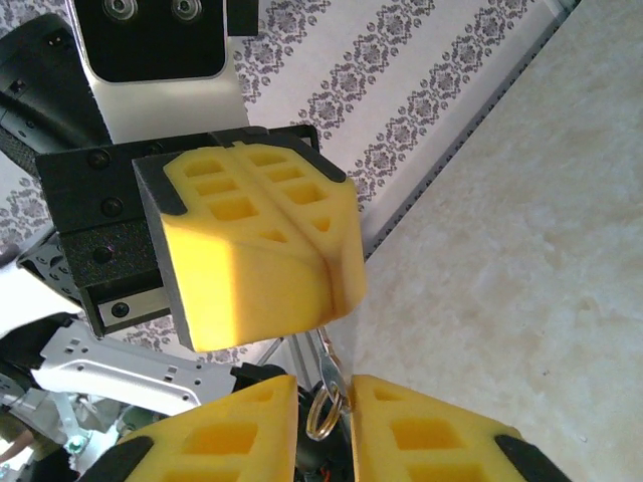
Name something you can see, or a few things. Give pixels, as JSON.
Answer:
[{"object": "thin silvery key", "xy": [329, 352]}]

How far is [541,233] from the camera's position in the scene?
420mm

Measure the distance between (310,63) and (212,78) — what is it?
0.565m

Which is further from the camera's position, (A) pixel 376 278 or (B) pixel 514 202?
(A) pixel 376 278

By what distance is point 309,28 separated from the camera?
0.626 m

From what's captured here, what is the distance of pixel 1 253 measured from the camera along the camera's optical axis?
0.305 metres

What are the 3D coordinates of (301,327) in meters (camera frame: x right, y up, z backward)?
(-0.004, -0.018, -0.084)

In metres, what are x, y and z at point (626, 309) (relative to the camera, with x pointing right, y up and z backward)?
(0.240, -0.051, -0.308)

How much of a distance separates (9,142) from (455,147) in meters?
0.695

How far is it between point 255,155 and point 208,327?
0.054 m

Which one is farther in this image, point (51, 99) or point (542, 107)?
point (542, 107)

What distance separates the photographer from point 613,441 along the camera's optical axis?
0.874 feet

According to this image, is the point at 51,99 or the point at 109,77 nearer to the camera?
the point at 109,77

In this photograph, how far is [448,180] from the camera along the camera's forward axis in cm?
63.3

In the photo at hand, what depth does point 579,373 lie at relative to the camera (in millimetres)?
308

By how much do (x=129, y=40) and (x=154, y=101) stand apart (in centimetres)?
1.9

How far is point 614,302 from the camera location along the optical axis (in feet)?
1.043

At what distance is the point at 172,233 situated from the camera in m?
0.085
